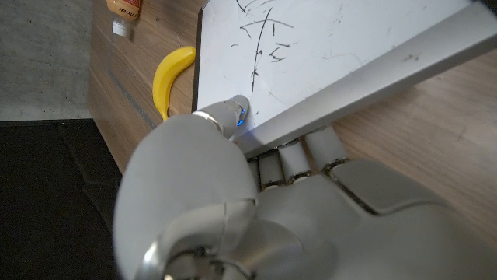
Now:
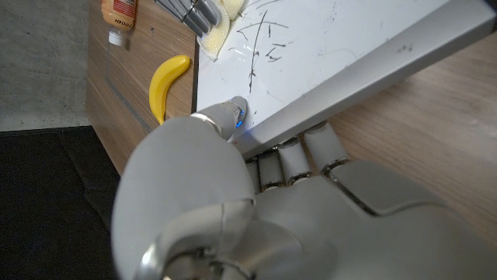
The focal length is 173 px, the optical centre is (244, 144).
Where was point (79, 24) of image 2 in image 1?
[82, 14]
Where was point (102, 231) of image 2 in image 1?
[100, 227]
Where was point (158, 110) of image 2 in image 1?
[162, 104]
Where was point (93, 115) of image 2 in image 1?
[94, 108]
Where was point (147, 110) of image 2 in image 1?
[150, 104]
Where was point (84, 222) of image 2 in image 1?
[82, 218]
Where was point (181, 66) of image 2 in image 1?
[187, 58]
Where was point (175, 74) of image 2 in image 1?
[180, 66]
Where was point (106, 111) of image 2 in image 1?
[108, 104]
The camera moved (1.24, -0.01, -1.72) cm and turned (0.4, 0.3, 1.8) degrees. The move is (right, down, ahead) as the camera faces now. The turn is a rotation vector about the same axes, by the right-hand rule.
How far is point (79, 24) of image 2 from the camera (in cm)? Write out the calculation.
Match in image 1: (82, 14)
Lens distortion: small, but non-square pixels can throw off triangulation
Estimated depth ~ 67.1 cm
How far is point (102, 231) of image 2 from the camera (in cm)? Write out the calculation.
Match in image 1: (100, 227)
Lens distortion: small, but non-square pixels can throw off triangulation
Estimated depth ~ 47.7 cm
